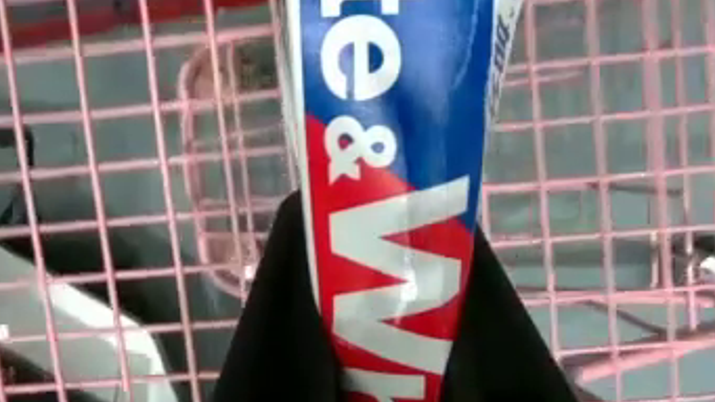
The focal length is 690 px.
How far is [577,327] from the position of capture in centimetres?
83.6

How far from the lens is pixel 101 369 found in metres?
0.637

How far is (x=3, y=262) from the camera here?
2.093 feet

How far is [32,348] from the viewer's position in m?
0.635

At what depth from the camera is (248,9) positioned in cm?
76.2

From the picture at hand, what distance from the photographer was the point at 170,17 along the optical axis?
735 mm

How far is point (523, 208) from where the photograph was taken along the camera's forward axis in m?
0.831
